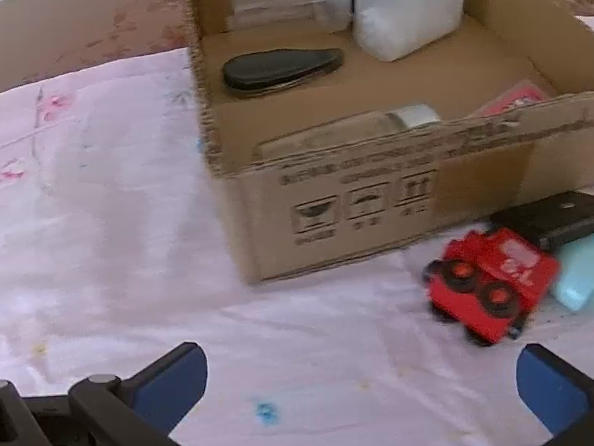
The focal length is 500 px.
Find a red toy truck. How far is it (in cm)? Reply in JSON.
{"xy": [487, 281], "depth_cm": 21.8}
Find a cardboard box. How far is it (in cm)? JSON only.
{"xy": [302, 212], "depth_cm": 20.9}
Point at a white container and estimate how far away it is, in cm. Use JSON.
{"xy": [409, 4], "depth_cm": 31.8}
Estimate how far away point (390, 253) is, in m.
0.26
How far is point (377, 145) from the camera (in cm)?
19.6
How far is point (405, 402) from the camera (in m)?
0.21
